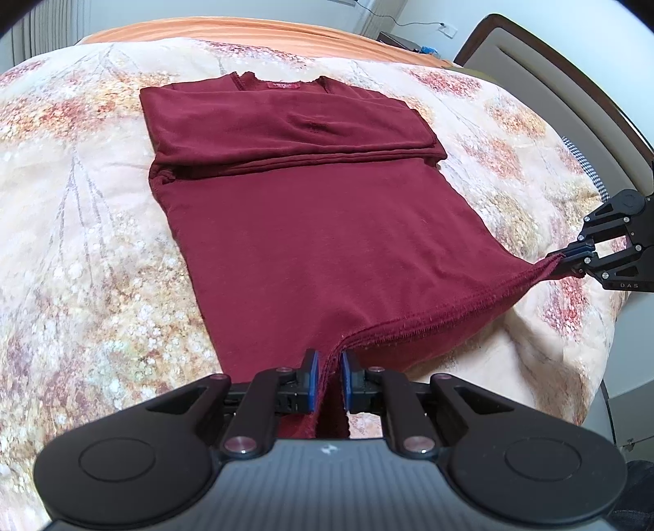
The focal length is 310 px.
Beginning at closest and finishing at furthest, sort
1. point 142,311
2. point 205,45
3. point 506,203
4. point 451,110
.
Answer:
point 142,311, point 205,45, point 506,203, point 451,110

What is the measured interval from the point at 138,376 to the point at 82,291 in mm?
81

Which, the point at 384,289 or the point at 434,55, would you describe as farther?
the point at 434,55

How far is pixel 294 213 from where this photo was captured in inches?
11.51

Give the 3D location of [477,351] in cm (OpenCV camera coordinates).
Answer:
(15.1, 7.1, 28.5)

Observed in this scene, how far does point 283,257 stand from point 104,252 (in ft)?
0.509

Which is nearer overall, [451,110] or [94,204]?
[94,204]

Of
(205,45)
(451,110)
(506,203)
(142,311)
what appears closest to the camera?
(142,311)

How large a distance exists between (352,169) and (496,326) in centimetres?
26.0

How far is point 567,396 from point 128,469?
47.0 cm

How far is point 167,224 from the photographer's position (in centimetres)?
23.5

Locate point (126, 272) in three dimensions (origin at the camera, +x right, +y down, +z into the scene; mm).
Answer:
(-159, -8, 198)

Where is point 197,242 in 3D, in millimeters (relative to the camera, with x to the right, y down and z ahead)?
(-112, -34, 236)

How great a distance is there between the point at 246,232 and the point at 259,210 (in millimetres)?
33

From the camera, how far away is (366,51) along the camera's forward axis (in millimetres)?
1036

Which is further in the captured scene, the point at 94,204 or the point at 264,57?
the point at 264,57

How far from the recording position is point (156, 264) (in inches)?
8.41

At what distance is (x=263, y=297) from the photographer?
233mm

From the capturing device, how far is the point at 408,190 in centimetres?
37.8

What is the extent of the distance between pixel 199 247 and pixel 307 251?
0.094 m

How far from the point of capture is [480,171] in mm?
510

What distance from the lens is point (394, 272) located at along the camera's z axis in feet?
0.957

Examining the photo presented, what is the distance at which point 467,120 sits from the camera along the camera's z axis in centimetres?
63.3
